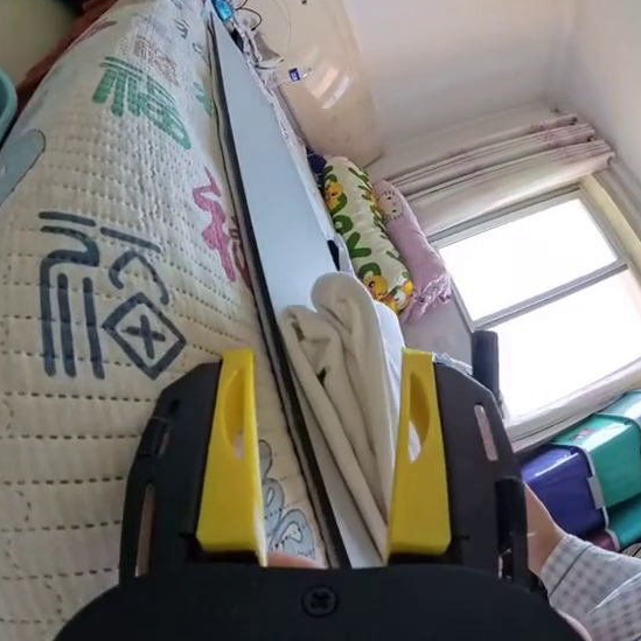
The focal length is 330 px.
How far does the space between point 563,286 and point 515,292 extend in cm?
38.9

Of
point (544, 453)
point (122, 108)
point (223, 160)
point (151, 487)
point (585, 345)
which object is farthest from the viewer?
point (585, 345)

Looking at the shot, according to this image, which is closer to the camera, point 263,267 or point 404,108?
point 263,267

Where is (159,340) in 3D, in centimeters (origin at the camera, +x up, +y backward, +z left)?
(-0.7, -12.6, 6.6)

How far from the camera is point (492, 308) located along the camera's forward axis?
2.184m

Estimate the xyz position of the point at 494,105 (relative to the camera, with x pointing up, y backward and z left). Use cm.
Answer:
(188.6, -226.7, -148.1)

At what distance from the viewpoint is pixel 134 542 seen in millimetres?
58

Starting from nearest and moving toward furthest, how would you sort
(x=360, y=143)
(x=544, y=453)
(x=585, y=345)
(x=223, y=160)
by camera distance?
(x=223, y=160) < (x=544, y=453) < (x=585, y=345) < (x=360, y=143)

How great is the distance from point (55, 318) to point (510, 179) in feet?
8.931

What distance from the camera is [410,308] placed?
1910mm

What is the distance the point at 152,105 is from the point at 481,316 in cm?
235.1

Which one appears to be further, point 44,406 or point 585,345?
point 585,345

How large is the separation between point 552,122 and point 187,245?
10.571 feet

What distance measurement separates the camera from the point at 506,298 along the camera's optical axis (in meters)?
2.169

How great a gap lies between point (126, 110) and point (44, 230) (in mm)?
127

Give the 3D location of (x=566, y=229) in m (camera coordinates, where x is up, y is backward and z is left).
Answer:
(0.773, -2.164, -1.985)

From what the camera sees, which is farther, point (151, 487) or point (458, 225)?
point (458, 225)

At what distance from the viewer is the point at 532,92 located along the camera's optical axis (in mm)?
2140

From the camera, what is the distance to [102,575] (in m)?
0.064

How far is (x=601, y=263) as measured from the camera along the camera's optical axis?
1972mm

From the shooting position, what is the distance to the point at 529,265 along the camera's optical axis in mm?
2182

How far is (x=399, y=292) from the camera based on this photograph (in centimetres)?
168.8

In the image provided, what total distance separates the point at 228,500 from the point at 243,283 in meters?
0.176
